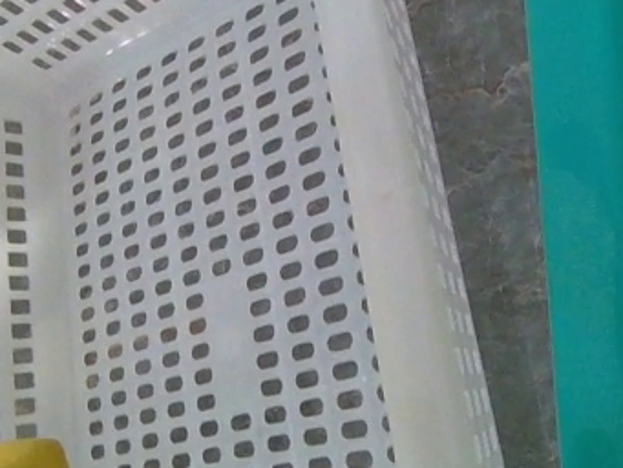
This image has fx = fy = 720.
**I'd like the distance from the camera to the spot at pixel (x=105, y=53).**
Approximately 33.1 cm.

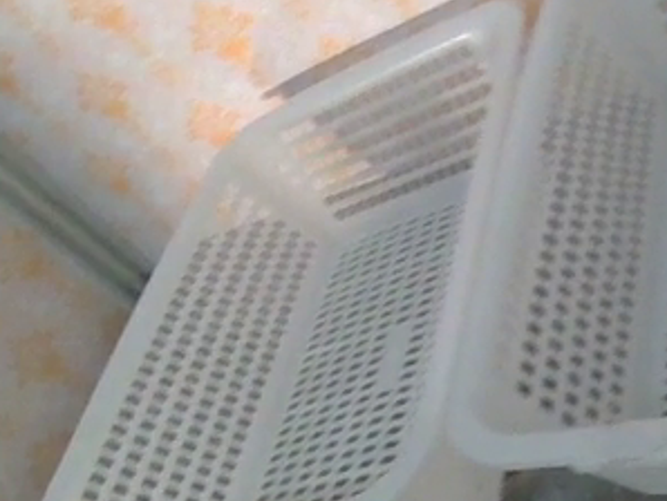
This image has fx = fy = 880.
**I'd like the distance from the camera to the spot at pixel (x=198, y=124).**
Approximately 74.6 cm.

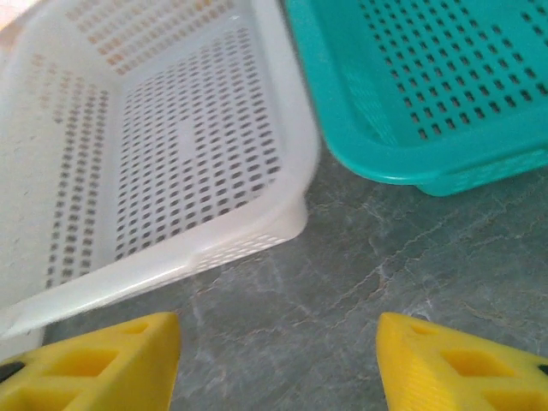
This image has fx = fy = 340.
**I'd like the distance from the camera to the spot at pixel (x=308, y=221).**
Approximately 23.9 cm.

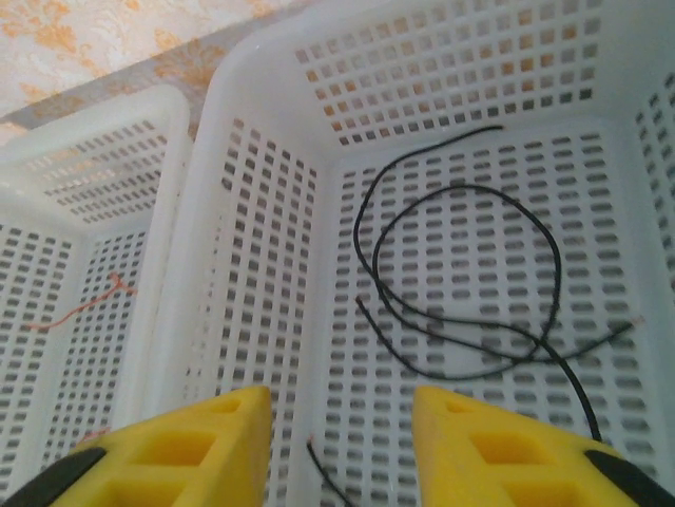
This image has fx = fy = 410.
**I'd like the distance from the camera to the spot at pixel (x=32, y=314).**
Approximately 37.0 cm.

